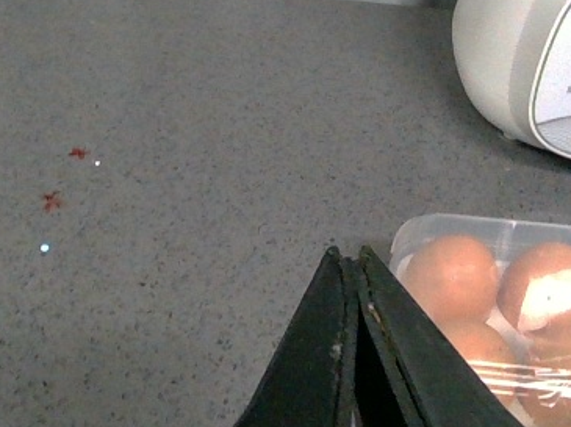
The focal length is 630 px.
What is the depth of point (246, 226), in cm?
36.2
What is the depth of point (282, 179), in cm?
40.0
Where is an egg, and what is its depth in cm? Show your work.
Pixel: (546, 297)
Edge pixels: (532, 337), (568, 246)
Size in pixels = √((568 - 532)² + (337 - 246)²) = 98 px
Real size ≈ 4.3 cm
Distance = focal length · real size / size in pixels = 630 · 4.3 / 98 = 27.6 cm
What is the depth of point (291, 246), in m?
0.350
